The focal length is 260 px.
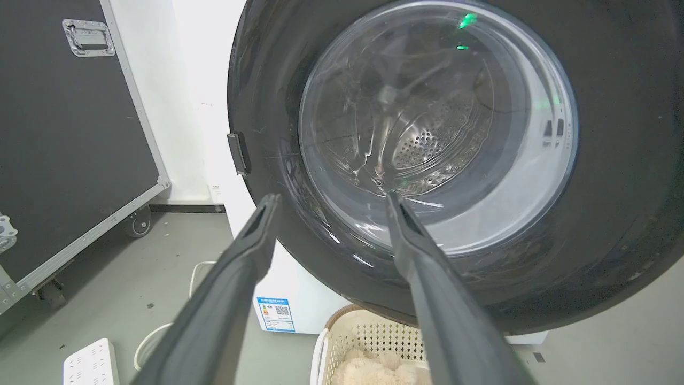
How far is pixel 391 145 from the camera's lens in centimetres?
41.2

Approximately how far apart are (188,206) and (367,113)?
1.086 metres

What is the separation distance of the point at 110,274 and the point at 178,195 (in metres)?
0.394

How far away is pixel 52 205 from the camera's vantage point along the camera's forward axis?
26.93 inches

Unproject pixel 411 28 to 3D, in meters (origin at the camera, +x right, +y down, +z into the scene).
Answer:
(0.089, -0.200, 0.323)

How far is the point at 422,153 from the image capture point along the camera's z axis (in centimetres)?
41.0

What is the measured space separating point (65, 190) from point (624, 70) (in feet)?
3.948

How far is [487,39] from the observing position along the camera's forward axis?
0.314 metres

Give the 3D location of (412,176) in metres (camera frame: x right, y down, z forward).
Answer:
(0.118, -0.016, 0.430)

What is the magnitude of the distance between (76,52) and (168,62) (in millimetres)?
247

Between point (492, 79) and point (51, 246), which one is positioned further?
point (51, 246)

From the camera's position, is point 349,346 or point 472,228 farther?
point 349,346

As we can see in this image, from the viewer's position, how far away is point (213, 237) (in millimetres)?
998

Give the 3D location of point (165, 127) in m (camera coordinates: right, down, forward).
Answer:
(-0.682, -0.231, 0.998)

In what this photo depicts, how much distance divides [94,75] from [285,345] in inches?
38.61

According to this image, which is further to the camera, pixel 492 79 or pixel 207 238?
pixel 207 238

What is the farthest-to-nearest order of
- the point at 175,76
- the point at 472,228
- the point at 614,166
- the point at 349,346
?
the point at 175,76 → the point at 349,346 → the point at 472,228 → the point at 614,166

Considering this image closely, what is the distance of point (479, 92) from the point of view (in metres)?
0.355

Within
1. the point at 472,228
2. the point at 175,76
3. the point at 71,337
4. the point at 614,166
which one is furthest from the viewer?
the point at 175,76

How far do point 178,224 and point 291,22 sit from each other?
109.4 centimetres

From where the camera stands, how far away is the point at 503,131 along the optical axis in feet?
1.195

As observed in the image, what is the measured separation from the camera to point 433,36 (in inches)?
12.85

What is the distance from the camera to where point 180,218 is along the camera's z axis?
115.8 centimetres
